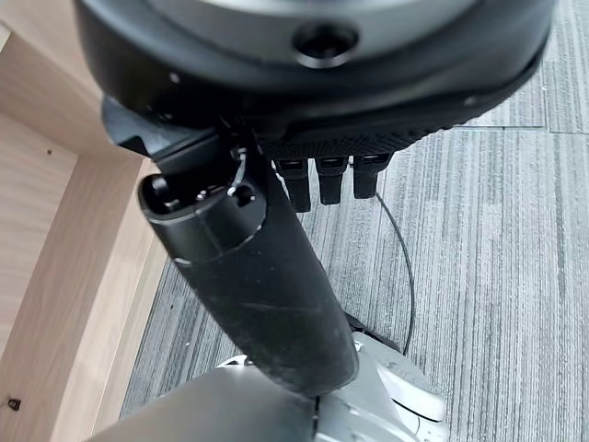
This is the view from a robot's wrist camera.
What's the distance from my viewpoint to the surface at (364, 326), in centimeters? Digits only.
56.5
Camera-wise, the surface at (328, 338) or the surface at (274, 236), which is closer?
surface at (274, 236)
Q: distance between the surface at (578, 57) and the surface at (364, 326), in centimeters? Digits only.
75.3
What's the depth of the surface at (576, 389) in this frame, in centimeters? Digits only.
46.1
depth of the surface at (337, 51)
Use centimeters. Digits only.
4.6
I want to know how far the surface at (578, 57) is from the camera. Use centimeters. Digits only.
60.1
